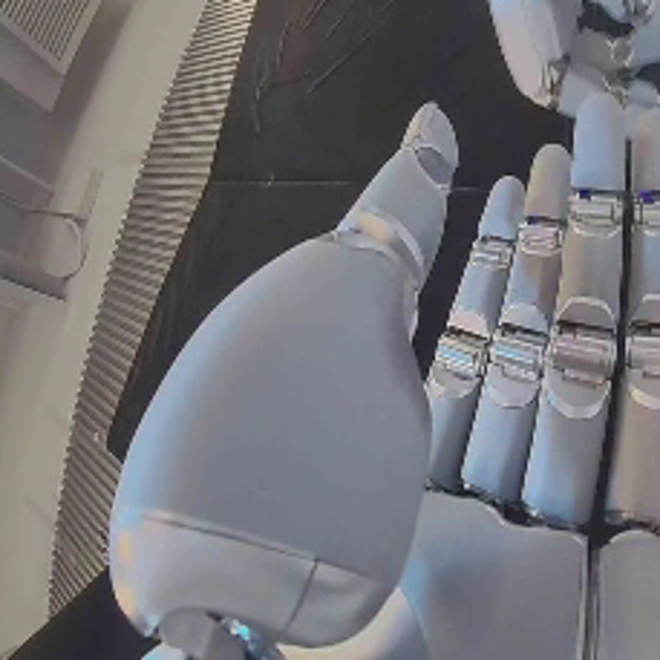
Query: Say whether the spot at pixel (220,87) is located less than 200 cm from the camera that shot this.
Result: Yep.
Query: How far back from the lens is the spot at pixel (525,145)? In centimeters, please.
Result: About 65.4 cm.
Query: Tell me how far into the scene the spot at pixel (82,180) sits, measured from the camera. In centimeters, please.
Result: About 161.1 cm.
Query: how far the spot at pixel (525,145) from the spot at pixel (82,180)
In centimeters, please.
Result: About 184.5 cm.
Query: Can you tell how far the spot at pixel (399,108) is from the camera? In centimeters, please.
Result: About 84.1 cm.
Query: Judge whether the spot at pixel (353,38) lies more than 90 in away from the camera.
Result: Nope.
